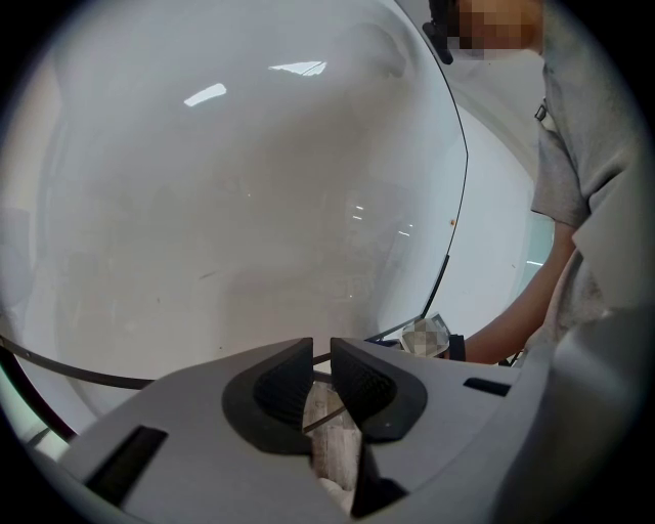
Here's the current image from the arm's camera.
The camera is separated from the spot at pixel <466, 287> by 94.7 cm.
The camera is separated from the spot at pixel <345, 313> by 25.3 cm.
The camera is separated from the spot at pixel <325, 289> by 20.2 cm.
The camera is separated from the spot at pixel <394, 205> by 23.9 cm.
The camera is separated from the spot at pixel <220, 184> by 9.4 cm.
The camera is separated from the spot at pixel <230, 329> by 13.6 cm.
